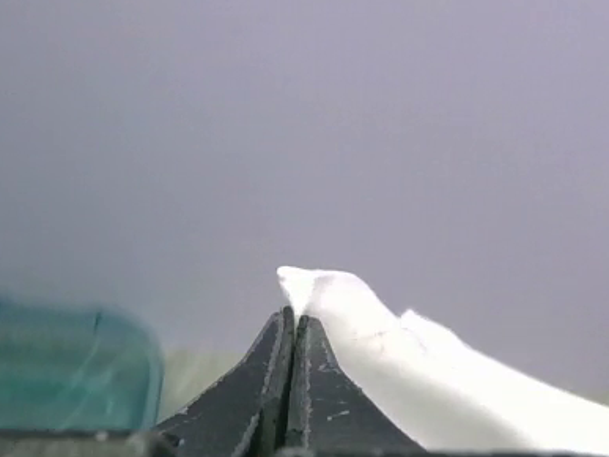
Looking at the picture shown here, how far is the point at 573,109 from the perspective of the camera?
0.518 meters

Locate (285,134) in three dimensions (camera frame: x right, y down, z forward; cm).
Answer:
(-1.6, -8.0, 53.9)

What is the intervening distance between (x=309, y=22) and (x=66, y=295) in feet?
1.334

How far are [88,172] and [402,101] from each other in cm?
28.8

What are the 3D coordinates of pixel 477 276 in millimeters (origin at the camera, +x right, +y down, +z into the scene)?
(187, 52, 657)

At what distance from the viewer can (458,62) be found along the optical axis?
0.491 metres

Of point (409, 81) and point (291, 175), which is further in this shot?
point (291, 175)

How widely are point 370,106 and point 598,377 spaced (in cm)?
51.5

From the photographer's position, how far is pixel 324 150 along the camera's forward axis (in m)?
0.550

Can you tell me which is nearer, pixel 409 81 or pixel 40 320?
pixel 409 81

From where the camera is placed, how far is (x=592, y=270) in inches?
25.52

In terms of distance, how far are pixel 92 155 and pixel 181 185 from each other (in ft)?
0.270

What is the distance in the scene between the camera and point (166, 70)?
50.0 centimetres

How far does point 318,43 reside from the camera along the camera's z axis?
48.3 centimetres

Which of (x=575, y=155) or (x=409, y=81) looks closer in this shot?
(x=409, y=81)

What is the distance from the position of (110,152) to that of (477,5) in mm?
329

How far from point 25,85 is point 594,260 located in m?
0.568

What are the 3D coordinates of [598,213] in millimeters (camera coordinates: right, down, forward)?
(289, -15, 595)

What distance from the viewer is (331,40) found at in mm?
481

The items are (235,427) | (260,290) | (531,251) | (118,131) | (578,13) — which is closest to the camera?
(235,427)

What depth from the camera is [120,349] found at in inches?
27.14

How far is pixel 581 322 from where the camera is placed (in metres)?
0.708

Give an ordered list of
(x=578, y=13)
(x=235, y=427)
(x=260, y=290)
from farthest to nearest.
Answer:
(x=260, y=290) > (x=578, y=13) > (x=235, y=427)
